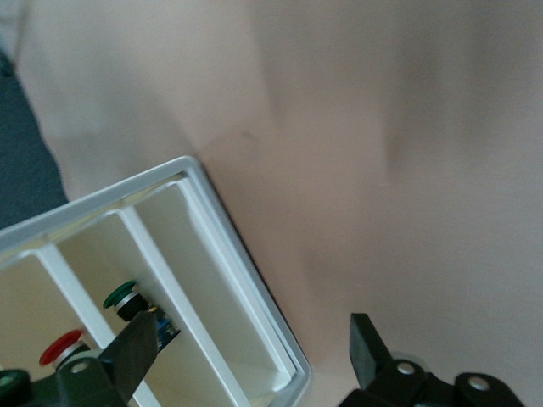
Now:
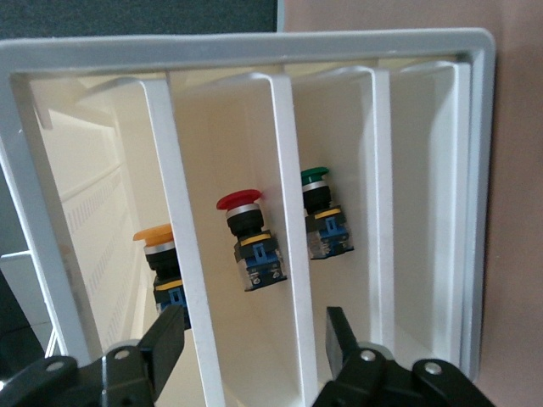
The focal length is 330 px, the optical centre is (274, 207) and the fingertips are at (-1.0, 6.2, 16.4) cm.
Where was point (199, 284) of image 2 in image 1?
out of view
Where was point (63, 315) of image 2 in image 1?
out of view
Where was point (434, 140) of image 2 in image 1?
[194, 227]
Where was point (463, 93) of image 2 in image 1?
[193, 194]
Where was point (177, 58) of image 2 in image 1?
out of view
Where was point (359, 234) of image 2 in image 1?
[177, 318]
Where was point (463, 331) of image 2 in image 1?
[285, 348]
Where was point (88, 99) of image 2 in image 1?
out of view
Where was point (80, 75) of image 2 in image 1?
out of view
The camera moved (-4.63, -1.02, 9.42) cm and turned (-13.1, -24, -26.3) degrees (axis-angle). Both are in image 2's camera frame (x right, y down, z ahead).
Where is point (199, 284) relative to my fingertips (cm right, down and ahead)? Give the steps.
Match in image 1: out of view, so can't triangulate
Depth: about 18.6 cm
Right of the camera = (x - centre x) * depth / focal length = (199 - 274) * 18.6 / 330 = -4.2 cm
Down from the camera = (y - centre y) * depth / focal length = (284 - 207) * 18.6 / 330 = 4.3 cm
From the fingertips = (right, down, depth) - fingertips = (-4.2, 4.3, 18.6) - (-1.0, 6.2, 16.4) = (-3.2, -1.9, 2.2) cm
Between the fingers? no
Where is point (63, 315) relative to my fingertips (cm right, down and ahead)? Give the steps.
Match in image 1: out of view, so can't triangulate
Depth: about 16.5 cm
Right of the camera: about -10.7 cm
Down from the camera: about 5.5 cm
From the fingertips = (right, down, depth) - fingertips = (-10.7, 5.5, 16.5) - (-1.0, 6.2, 16.4) = (-9.7, -0.7, 0.1) cm
Between the fingers? no
